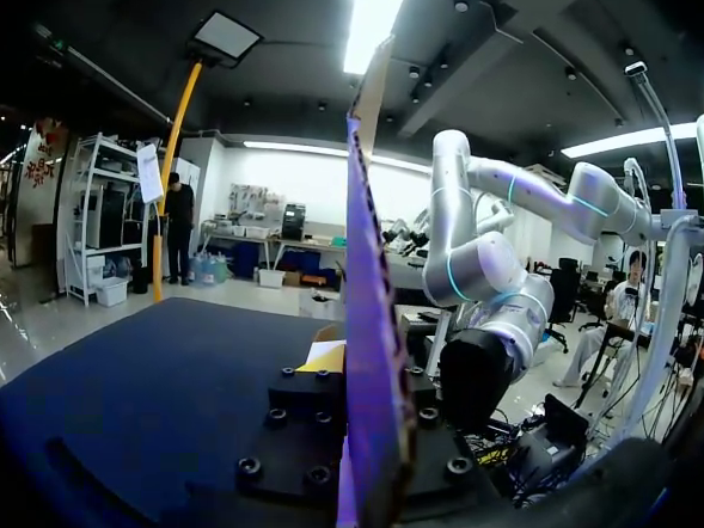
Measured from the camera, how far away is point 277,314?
2.228 ft

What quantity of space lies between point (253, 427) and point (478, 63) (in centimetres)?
305.0

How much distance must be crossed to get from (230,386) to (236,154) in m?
5.270

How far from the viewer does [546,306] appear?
318 mm

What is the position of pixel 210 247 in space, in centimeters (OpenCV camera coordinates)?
(-263.5, -28.3, 419.5)

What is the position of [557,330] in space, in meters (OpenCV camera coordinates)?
(3.096, 1.040, 2.782)

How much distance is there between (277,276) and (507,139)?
4.950 metres

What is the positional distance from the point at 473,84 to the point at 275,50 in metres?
2.756

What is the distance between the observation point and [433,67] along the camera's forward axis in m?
2.419

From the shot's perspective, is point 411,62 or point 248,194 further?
point 248,194

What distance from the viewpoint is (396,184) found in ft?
15.693

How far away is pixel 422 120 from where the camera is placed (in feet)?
11.239

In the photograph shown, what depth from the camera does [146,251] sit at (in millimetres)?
2661

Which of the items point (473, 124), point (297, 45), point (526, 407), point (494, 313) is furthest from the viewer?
point (473, 124)

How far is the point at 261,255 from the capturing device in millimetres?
4345

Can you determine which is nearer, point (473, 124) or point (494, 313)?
point (494, 313)

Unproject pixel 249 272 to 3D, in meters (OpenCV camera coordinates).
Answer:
(-1.807, 0.166, 4.190)

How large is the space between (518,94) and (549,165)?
1.636 meters

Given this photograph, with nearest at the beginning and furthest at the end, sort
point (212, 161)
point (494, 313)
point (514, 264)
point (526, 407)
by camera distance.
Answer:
point (494, 313) < point (514, 264) < point (526, 407) < point (212, 161)

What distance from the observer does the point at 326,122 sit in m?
4.192

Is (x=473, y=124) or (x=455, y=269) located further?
(x=473, y=124)

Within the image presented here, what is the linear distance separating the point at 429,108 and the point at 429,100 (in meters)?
0.220

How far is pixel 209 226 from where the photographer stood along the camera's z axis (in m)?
4.062
